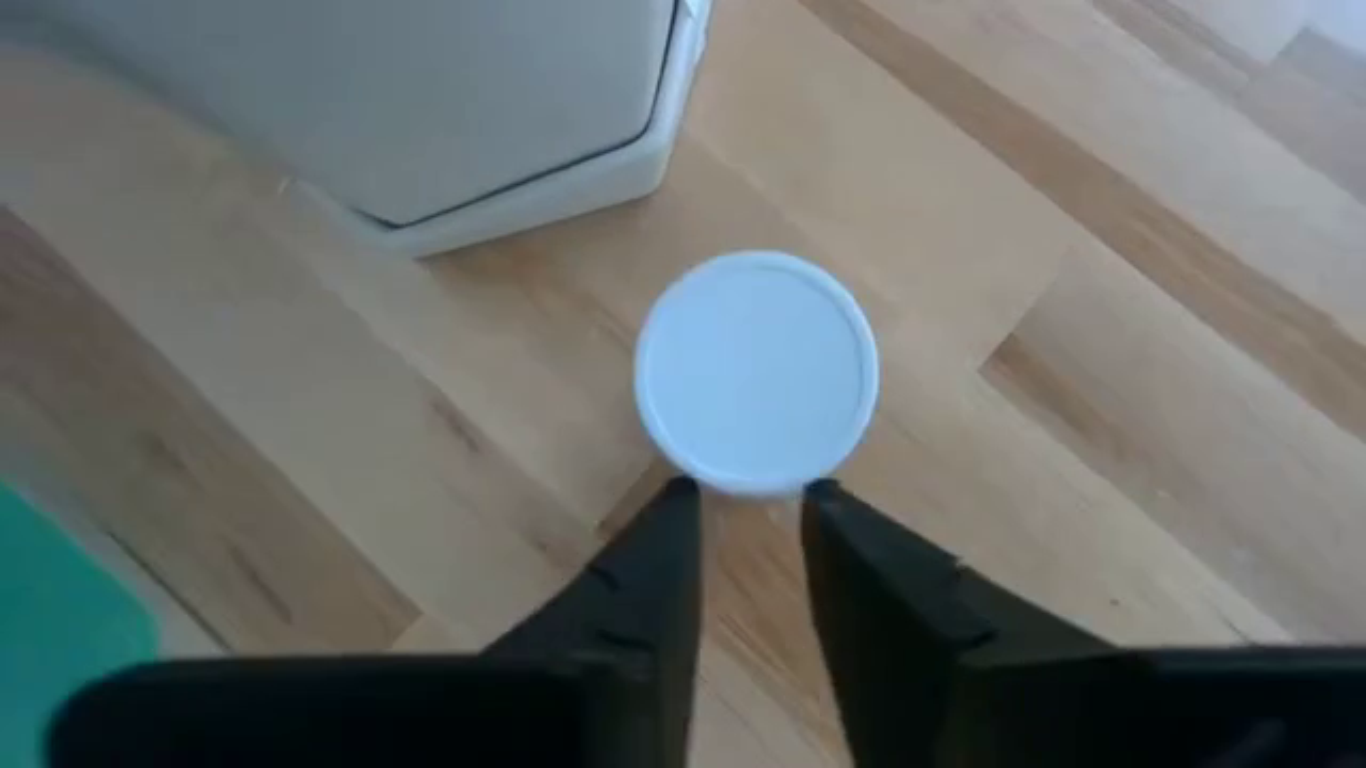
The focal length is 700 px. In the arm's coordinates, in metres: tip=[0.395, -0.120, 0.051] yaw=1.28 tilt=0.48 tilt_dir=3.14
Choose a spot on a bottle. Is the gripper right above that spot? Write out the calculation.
Bottle: at (760, 368)
Spot straight below the gripper: (764, 503)
Offset right in the picture ≈ 0.000 m
Offset up in the picture ≈ 0.020 m
Picture right, in the arm's axes = (cos(yaw), sin(yaw)) = (cos(1.28), sin(1.28)) = (0.287, 0.958)
Picture up, in the arm's axes = (-sin(yaw), cos(yaw)) = (-0.958, 0.287)
Move = offset right × picture right + offset up × picture up = 0.000 × (0.287, 0.958) + 0.020 × (-0.958, 0.287) = (-0.019, 0.006) m
Goal = tip + move = (0.395, -0.120) + (-0.019, 0.006) = (0.376, -0.114) m
Distance to move = √((-0.019)² + 0.006²) = 0.01992 m
Lined up (within 0.02 m)? 0.01992 < 0.02, so yes
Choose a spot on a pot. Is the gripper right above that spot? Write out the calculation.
Pot: at (427, 107)
Spot straight below the gripper: (764, 503)
Offset right in the picture ≈ -0.049 m
Offset up in the picture ≈ 0.059 m
Picture right, in the arm's axes = (cos(yaw), sin(yaw)) = (cos(1.28), sin(1.28)) = (0.287, 0.958)
Picture up, in the arm's axes = (-sin(yaw), cos(yaw)) = (-0.958, 0.287)
Move = offset right × picture right + offset up × picture up = -0.049 × (0.287, 0.958) + 0.059 × (-0.958, 0.287) = (-0.071, -0.030) m
Goal = tip + move = (0.395, -0.120) + (-0.071, -0.030) = (0.324, -0.150) m
Distance to move = √((-0.071)² + (-0.030)²) = 0.077 m
Lined up (within 0.02 m)? 0.077 ≥ 0.02, so no
